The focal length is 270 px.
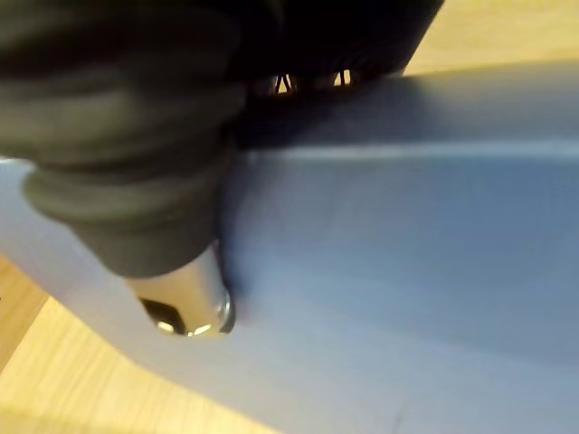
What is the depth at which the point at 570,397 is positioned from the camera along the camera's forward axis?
0.079 meters

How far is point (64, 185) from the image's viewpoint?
58 mm

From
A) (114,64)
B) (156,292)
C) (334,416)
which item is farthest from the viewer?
(334,416)

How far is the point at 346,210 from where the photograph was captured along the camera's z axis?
0.205ft

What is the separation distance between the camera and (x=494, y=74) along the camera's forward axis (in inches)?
2.52

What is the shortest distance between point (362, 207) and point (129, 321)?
182mm

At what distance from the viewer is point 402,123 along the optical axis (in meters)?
0.056

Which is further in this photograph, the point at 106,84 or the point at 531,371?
the point at 531,371

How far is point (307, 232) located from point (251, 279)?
0.108 feet

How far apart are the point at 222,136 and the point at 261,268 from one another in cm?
4.2

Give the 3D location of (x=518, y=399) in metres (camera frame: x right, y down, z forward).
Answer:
(0.076, 0.055, 0.086)

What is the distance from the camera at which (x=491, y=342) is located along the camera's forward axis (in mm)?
73

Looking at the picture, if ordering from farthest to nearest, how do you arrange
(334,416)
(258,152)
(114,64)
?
1. (334,416)
2. (258,152)
3. (114,64)

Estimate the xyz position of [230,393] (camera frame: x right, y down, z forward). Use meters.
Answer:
(-0.036, 0.116, 0.192)

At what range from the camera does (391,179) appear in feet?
0.179

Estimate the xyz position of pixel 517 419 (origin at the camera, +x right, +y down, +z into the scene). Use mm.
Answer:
(83, 67, 94)

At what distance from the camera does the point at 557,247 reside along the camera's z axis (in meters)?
0.051

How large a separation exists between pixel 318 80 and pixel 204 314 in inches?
3.30

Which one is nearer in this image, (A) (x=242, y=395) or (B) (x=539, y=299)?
(B) (x=539, y=299)

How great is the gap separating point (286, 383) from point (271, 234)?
0.104 metres

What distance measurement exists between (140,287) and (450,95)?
95mm

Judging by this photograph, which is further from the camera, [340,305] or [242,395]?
[242,395]

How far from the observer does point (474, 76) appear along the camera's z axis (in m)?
0.066
